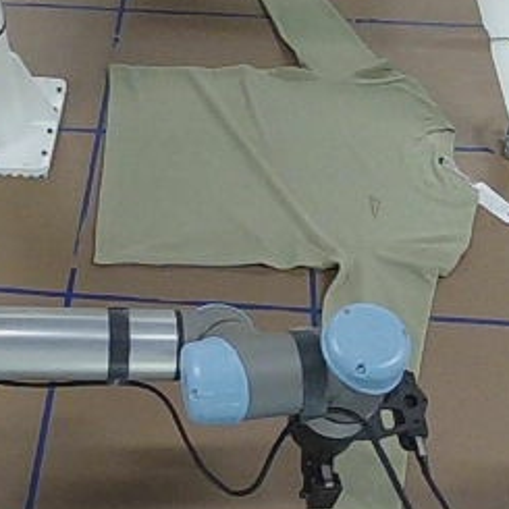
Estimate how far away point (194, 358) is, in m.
0.66
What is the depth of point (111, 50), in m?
1.63
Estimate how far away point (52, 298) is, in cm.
125.0
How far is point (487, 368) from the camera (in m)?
1.18
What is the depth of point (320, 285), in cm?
126.2
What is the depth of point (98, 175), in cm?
140.6
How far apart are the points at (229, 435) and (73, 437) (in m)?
0.23
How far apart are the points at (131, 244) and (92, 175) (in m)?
0.18
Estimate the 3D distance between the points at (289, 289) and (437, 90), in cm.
61.5
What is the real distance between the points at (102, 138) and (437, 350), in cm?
72.2
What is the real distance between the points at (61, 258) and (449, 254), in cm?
65.5
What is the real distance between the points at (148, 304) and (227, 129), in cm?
43.6
